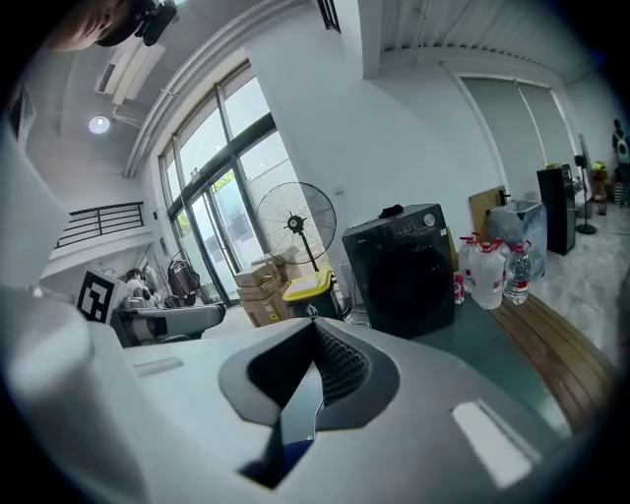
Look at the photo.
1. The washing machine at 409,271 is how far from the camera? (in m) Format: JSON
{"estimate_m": 0.78}
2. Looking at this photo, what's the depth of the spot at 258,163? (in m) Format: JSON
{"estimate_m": 2.03}
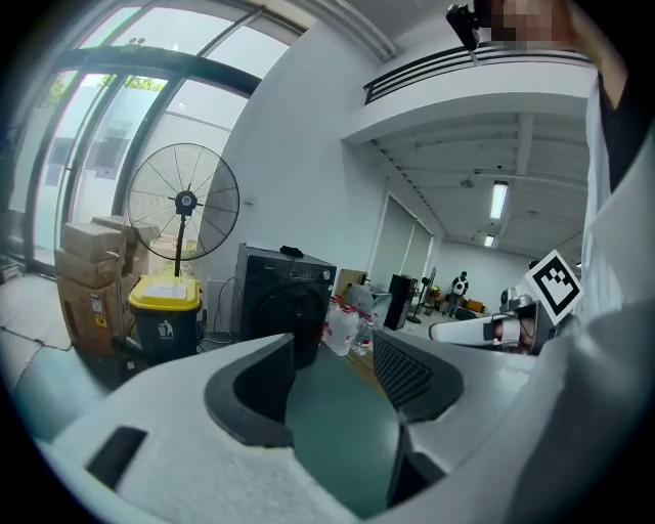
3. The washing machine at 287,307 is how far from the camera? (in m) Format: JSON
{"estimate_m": 0.89}
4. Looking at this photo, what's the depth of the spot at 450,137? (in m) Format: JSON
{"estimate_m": 1.29}
